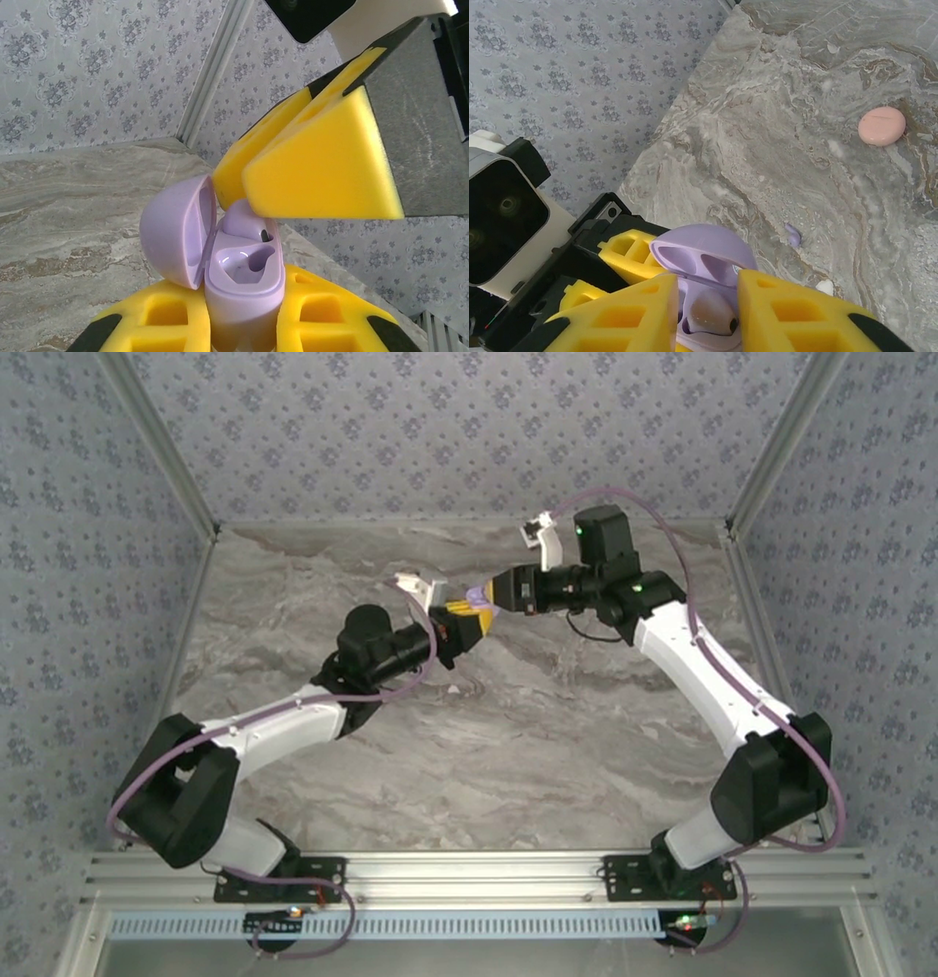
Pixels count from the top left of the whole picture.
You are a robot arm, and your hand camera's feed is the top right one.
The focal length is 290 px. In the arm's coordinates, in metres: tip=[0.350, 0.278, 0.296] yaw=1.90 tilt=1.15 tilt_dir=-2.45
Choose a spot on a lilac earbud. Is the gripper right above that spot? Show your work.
Lilac earbud: at (710, 314)
Spot straight below the gripper: (725, 289)
Offset right in the picture ~ -0.005 m
Offset up in the picture ~ -0.009 m
Picture right, in the arm's axes = (cos(yaw), sin(yaw)) = (cos(1.90), sin(1.90)) = (-0.323, 0.946)
Picture up, in the arm's axes = (-sin(yaw), cos(yaw)) = (-0.946, -0.323)
Move = offset right * picture right + offset up * picture up = -0.005 * (-0.323, 0.946) + (-0.009) * (-0.946, -0.323) = (0.010, -0.002) m
Goal = tip + move = (0.350, 0.278) + (0.010, -0.002) = (0.360, 0.276) m
Length of the move = sqrt(0.010**2 + (-0.002)**2) = 0.010 m
Lined up (within 0.02 m)? 0.010 < 0.02, so yes
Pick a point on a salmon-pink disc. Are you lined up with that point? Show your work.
Salmon-pink disc: at (881, 124)
Spot straight below the gripper: (725, 289)
Offset right in the picture ~ 0.070 m
Offset up in the picture ~ 0.211 m
Picture right, in the arm's axes = (cos(yaw), sin(yaw)) = (cos(1.90), sin(1.90)) = (-0.323, 0.946)
Picture up, in the arm's axes = (-sin(yaw), cos(yaw)) = (-0.946, -0.323)
Move = offset right * picture right + offset up * picture up = 0.070 * (-0.323, 0.946) + 0.211 * (-0.946, -0.323) = (-0.222, -0.002) m
Goal = tip + move = (0.350, 0.278) + (-0.222, -0.002) = (0.128, 0.276) m
Length of the move = sqrt((-0.222)**2 + (-0.002)**2) = 0.222 m
Lined up (within 0.02 m)? 0.222 >= 0.02, so no
